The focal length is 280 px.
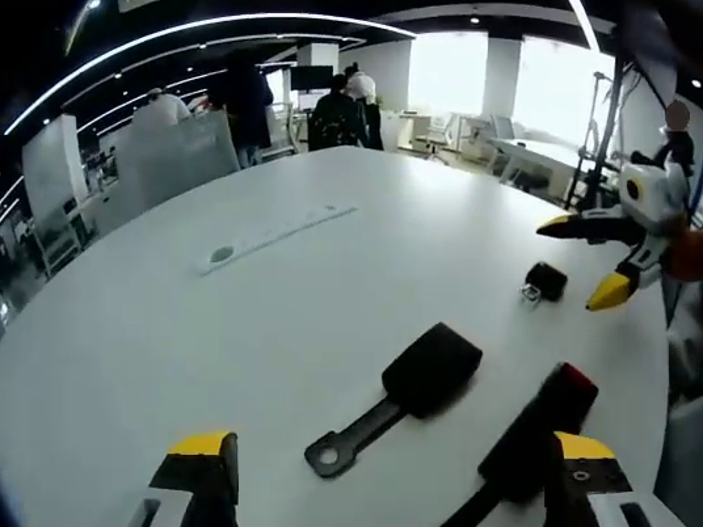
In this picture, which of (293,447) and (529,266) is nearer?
(293,447)

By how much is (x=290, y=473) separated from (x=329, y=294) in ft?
0.62

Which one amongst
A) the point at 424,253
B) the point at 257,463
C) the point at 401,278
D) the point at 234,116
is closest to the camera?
the point at 257,463

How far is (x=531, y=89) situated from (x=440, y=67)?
153.9 cm

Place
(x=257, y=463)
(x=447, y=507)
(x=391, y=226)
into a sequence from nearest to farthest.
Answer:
1. (x=447, y=507)
2. (x=257, y=463)
3. (x=391, y=226)

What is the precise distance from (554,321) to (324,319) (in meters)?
0.25

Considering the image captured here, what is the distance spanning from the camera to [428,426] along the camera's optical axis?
0.17m

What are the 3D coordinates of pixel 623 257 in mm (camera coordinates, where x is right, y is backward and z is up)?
(536, -356, 38)

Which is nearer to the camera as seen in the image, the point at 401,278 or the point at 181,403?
the point at 181,403

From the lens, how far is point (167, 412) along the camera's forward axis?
18.4 cm

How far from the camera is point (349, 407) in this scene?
0.626 feet

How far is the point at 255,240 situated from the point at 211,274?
0.09m

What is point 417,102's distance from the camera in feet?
13.41

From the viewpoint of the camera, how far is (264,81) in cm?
178.4

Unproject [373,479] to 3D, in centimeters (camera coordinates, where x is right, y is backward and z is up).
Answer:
(1.0, -14.3, -14.1)

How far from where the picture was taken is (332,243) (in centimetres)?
39.2

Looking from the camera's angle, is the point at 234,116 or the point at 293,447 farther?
the point at 234,116

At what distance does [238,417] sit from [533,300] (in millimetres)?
329

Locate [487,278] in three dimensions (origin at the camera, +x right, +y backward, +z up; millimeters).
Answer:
(166, -311, -15)

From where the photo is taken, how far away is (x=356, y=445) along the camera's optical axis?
0.535ft

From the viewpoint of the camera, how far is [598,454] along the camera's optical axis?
1.87 inches

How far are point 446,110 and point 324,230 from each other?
438.9cm

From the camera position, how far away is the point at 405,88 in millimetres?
4130
